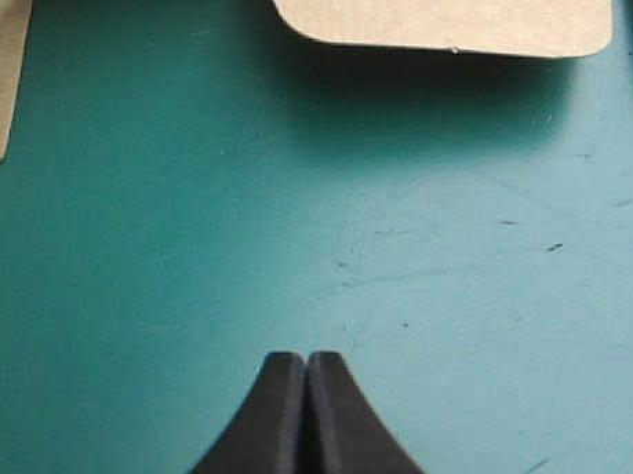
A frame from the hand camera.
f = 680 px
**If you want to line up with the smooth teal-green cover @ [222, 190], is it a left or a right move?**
left

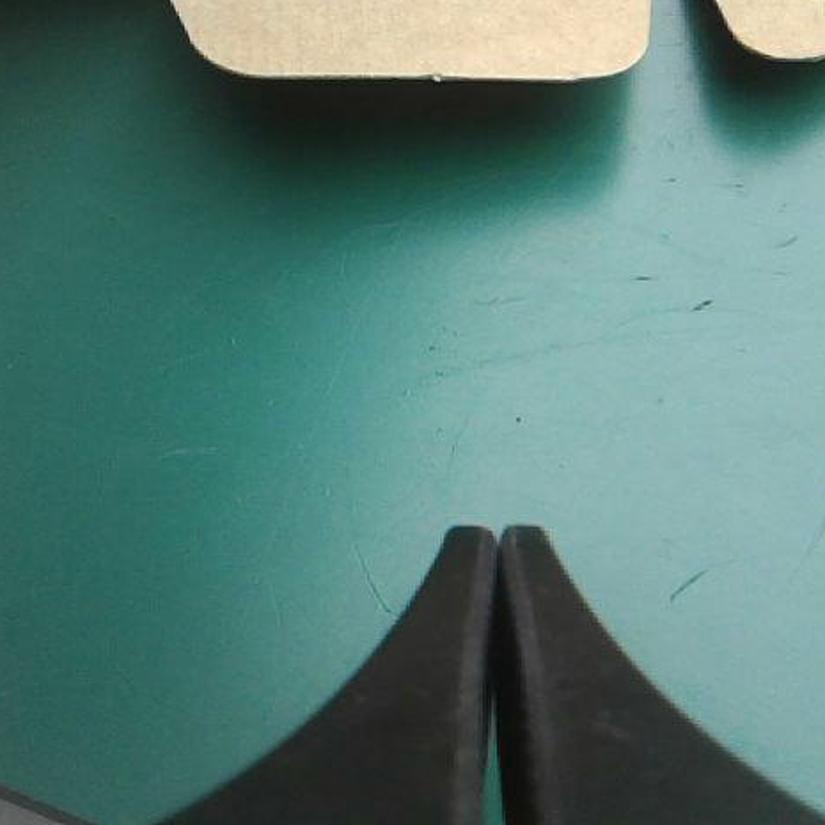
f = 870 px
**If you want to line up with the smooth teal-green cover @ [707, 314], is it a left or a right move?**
right

